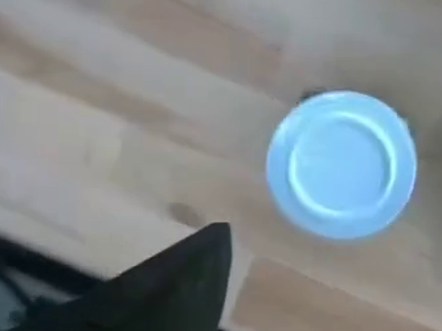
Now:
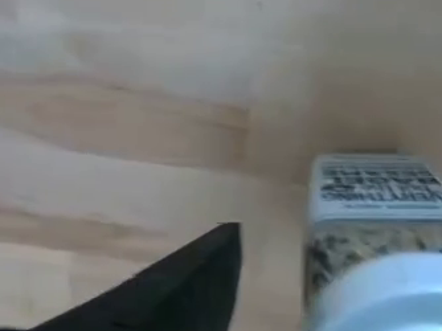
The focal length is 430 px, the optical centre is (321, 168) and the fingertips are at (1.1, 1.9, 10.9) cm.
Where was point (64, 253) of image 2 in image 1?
[124, 123]
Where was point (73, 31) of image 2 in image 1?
out of view
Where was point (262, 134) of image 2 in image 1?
[289, 69]
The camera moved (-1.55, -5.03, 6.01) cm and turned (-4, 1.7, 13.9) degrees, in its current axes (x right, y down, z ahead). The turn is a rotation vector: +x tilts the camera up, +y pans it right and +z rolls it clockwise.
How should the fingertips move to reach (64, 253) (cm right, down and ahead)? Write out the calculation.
Match in image 1: (124, 123)
Lens distortion: small
With the camera's turn undone = (124, 123) rotated by (4, -1.7, -13.9) degrees = (98, 143)
Shift in y = 143 - 253 = -110 px
Pixels from centre = 143 - 168 = -25 px
Depth = (focal length * move down - pixels from centre * move ahead) / shift = (430 * (-5.03) - (-25) * 6.01) / (-110) = (-2162.9 - (-150.25)) / (-110) = -2012.65 / (-110) = 18.3 cm
Right of the camera: about -11.1 cm
Down from the camera: about 3.6 cm
From the fingertips = (right, down, depth) - fingertips = (-11.1, 3.6, 18.3) - (1.1, 1.9, 10.9) = (-12.2, 1.7, 7.4) cm
If I closed now, would that point be between the fingertips? no
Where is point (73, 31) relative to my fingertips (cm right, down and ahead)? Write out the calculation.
Match in image 1: out of view, so can't triangulate
Estimated depth: about 15.7 cm
Right of the camera: about -9.2 cm
Down from the camera: about -5.1 cm
From the fingertips = (right, down, depth) - fingertips = (-9.2, -5.1, 15.7) - (1.1, 1.9, 10.9) = (-10.3, -7.0, 4.8) cm
If I closed now, would that point be between the fingertips? no
